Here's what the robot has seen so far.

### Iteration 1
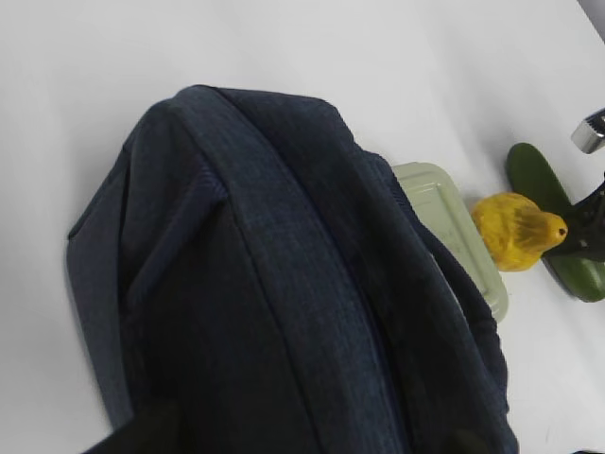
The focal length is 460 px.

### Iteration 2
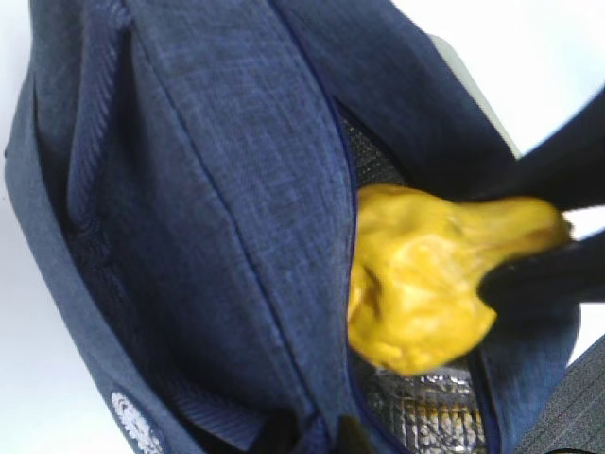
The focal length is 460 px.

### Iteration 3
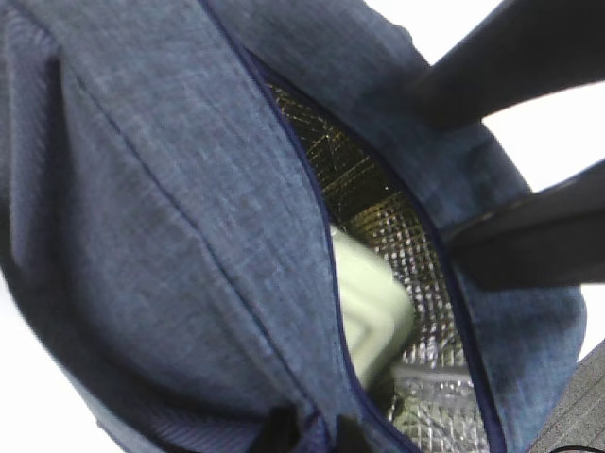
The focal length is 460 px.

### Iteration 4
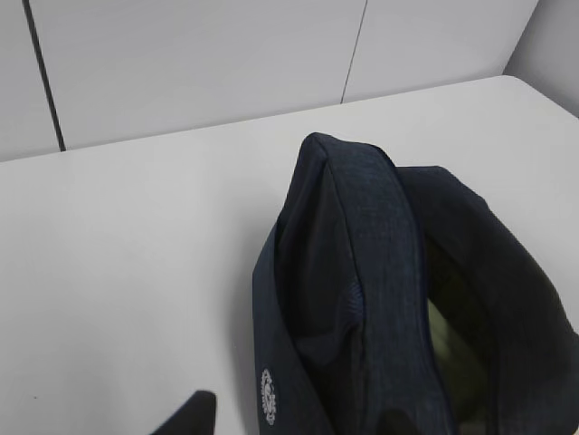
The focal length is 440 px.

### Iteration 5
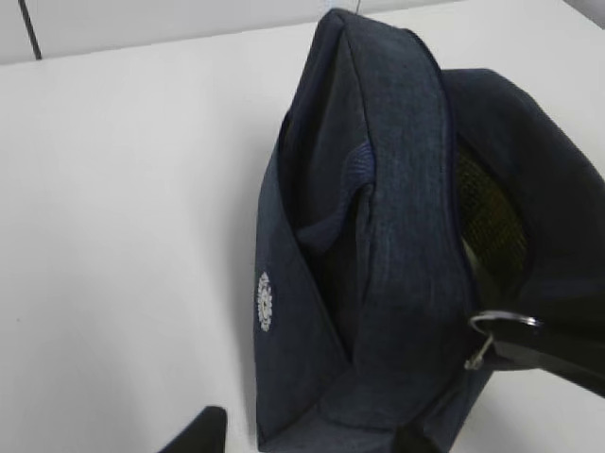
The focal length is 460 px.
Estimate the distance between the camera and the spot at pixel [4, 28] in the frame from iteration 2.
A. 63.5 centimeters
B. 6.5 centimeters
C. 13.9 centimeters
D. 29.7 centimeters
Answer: D. 29.7 centimeters
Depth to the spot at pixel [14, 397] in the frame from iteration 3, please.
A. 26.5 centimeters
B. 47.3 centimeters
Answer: A. 26.5 centimeters
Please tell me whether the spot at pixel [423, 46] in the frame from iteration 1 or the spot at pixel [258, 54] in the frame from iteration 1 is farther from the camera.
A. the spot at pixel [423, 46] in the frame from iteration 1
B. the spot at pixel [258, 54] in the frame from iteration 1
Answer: A. the spot at pixel [423, 46] in the frame from iteration 1
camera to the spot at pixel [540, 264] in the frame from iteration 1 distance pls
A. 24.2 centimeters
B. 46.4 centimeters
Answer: B. 46.4 centimeters
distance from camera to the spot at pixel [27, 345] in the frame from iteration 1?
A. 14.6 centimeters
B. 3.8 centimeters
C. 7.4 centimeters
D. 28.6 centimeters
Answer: D. 28.6 centimeters
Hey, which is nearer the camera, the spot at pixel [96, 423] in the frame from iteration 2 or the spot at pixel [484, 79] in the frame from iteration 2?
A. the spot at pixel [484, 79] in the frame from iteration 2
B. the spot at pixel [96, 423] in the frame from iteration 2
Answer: B. the spot at pixel [96, 423] in the frame from iteration 2
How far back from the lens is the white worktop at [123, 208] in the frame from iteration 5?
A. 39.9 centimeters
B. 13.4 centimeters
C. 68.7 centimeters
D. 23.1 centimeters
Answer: A. 39.9 centimeters
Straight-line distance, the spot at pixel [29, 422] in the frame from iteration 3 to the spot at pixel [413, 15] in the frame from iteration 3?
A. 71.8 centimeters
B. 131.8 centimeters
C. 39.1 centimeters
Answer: C. 39.1 centimeters
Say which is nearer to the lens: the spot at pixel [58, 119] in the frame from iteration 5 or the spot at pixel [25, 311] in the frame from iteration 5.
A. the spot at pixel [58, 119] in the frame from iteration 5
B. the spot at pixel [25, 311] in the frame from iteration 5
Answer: B. the spot at pixel [25, 311] in the frame from iteration 5
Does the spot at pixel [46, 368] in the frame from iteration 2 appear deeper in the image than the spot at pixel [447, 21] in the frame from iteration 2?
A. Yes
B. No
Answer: B. No
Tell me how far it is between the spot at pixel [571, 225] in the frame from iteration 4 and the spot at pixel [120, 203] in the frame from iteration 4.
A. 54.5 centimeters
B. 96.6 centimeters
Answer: A. 54.5 centimeters
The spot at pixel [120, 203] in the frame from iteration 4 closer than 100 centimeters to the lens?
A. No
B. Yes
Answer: B. Yes
